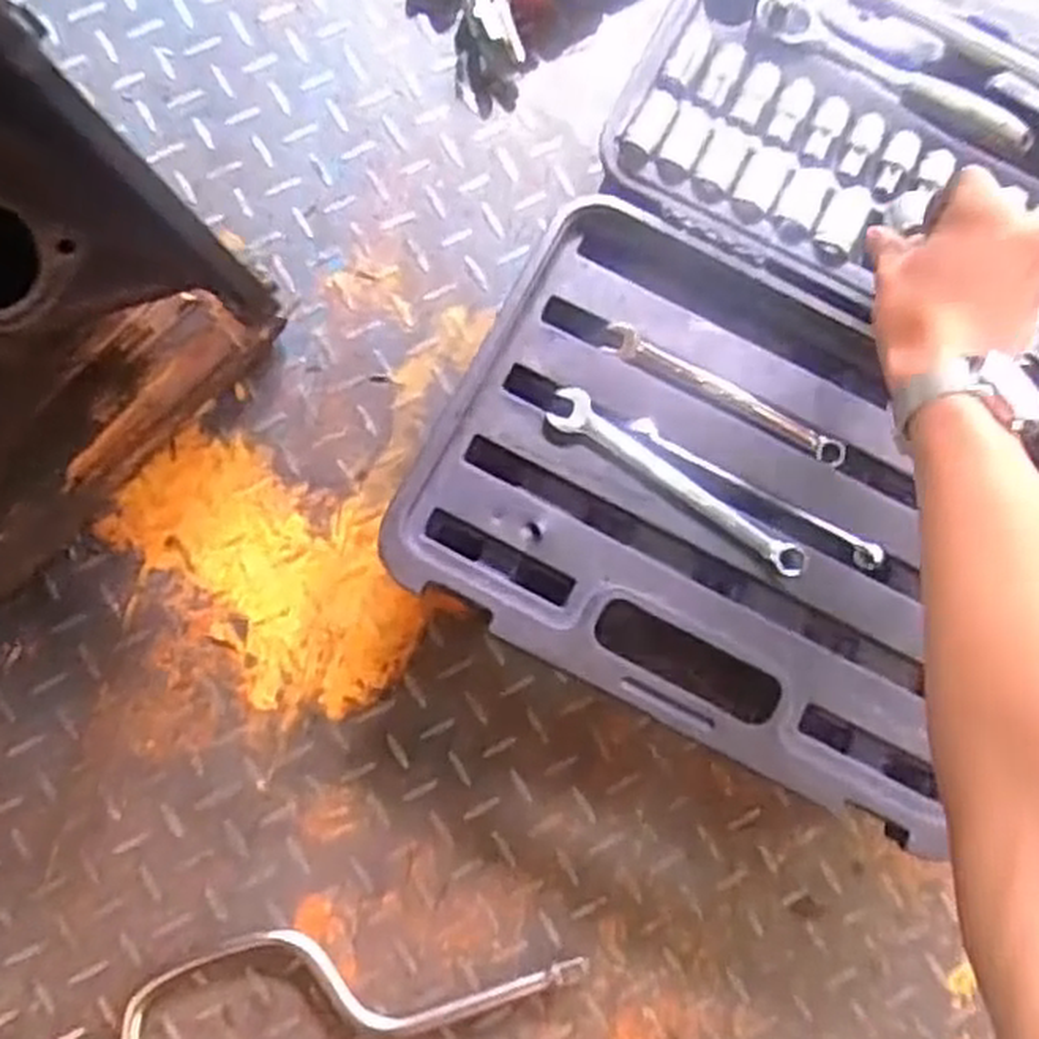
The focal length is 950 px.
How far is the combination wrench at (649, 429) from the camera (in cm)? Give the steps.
Edges: (626, 423), (885, 566)
Real span parallel to the image plane ~ 18.0 cm
Span in the image = sqrt((885 - 626)**2 + (566 - 423)**2) = 296 px
Distance from the camera = focal length * real span / span in the image = 950 * 18.0 / 296 = 57.8 cm
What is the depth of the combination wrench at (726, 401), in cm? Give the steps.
Edges: (606, 331), (842, 463)
Real span parallel to the image plane ~ 17.0 cm
Span in the image = sqrt((842 - 606)**2 + (463 - 331)**2) = 270 px
Distance from the camera = focal length * real span / span in the image = 950 * 17.0 / 270 = 59.8 cm
